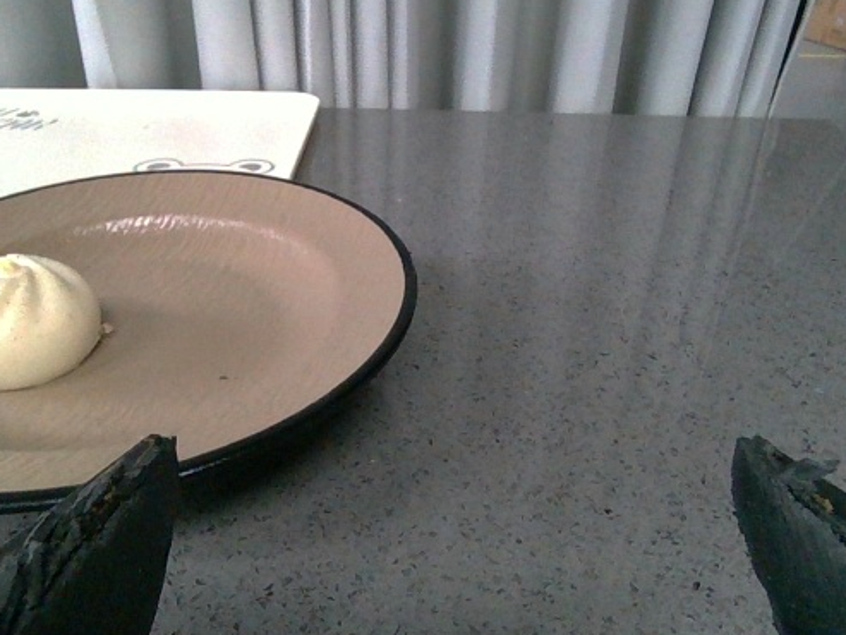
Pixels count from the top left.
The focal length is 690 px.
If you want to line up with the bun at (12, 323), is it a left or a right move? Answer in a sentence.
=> That's left.
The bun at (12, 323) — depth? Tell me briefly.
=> About 23.7 centimetres.
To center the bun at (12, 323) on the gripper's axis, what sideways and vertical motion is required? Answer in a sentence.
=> In the tool frame, pointing the fingers straight at the bun at (12, 323) calls for a shift of 13.8 centimetres left and 5.5 centimetres down.
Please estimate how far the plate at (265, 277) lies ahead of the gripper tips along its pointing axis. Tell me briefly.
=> Something like 20.0 centimetres.
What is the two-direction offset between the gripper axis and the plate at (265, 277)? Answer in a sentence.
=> Move the gripper 6.3 centimetres left and 7.6 centimetres down.
